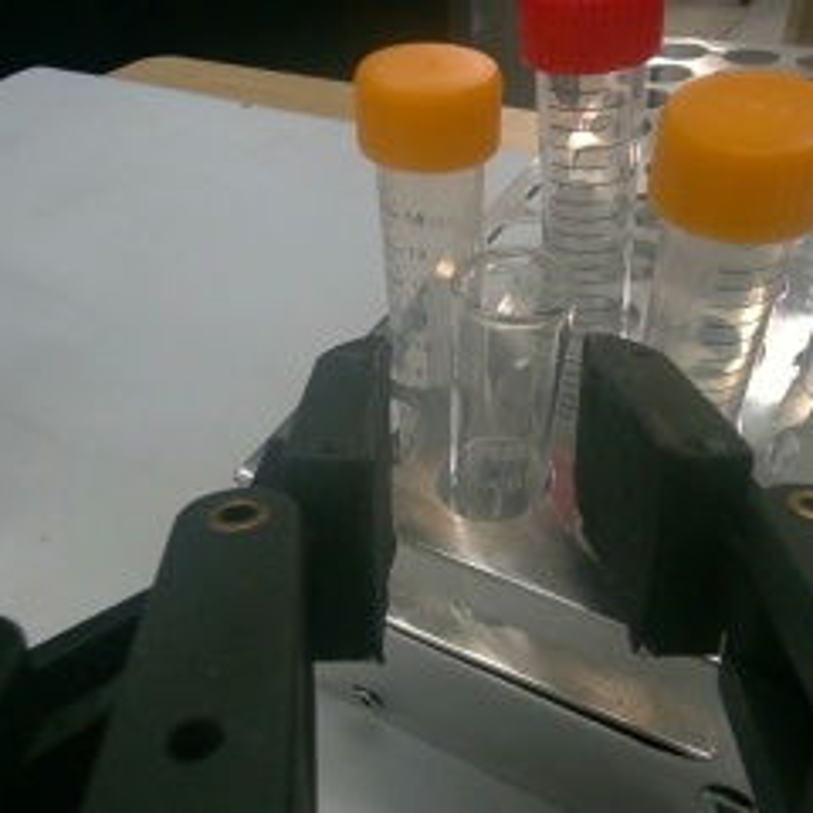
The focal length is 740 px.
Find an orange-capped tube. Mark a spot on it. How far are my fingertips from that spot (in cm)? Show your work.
Where the fingertips would meet: pixel (491, 449), depth ≈ 11.2 cm
Orange-capped tube: pixel (753, 127), depth ≈ 7.9 cm
Ahead = object depth − fingertip depth = 7.9 − 11.2 = -3.3 cm
Right of the fingertips ≈ 2.6 cm
Down from the fingertips ≈ -3.7 cm
Total distance = √(ahead² + right² + down²) = √((-3.3)² + 2.6² + (-3.7)²) = 5.6 cm
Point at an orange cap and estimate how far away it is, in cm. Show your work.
Position in the image: (425, 82)
Edges: (357, 108), (499, 108)
Size in the image = 499 − 357 = 142 px
True size ≈ 2.0 cm
Depth = focal length × true size ÷ size in the image = 740 × 2.0 ÷ 142 = 10.4 cm
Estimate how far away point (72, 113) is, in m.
0.457
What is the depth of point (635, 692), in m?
0.110
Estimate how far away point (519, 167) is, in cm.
36.5
